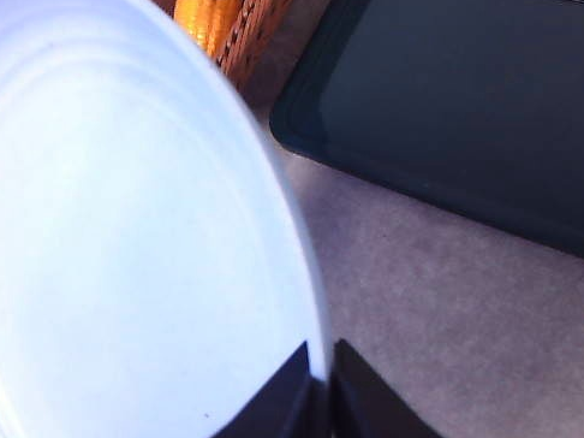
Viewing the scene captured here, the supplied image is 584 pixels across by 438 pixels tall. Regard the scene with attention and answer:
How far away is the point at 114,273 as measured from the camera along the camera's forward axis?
0.170 m

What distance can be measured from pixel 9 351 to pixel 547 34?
0.330 m

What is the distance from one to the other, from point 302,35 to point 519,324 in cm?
25.8

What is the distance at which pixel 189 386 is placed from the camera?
0.514 feet

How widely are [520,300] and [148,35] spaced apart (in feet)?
0.761

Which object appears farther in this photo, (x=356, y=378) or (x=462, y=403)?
(x=462, y=403)

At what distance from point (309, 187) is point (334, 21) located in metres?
0.130

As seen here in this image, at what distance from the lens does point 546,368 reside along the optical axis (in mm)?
269

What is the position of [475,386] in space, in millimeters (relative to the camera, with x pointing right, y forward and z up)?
(96, 279, -88)

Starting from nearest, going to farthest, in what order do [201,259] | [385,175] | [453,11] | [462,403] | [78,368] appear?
1. [201,259]
2. [78,368]
3. [462,403]
4. [385,175]
5. [453,11]

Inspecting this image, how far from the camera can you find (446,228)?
1.032 ft

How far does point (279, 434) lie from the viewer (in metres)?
0.080

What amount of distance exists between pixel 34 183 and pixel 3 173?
1.5 centimetres

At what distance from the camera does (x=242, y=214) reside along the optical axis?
14.2 centimetres

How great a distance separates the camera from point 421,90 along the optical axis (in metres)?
0.349

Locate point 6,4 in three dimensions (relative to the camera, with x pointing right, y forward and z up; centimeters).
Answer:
(-8.1, 16.0, 6.1)

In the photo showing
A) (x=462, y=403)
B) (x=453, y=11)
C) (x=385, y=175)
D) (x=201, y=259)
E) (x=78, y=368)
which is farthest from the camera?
(x=453, y=11)

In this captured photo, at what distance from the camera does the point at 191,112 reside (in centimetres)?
14.5

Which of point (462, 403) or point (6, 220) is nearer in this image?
point (6, 220)

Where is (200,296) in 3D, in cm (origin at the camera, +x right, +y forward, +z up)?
(-2.6, 15.3, -2.2)

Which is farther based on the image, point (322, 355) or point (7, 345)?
point (7, 345)

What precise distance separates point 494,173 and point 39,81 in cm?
24.0

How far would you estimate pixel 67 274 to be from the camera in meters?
0.182
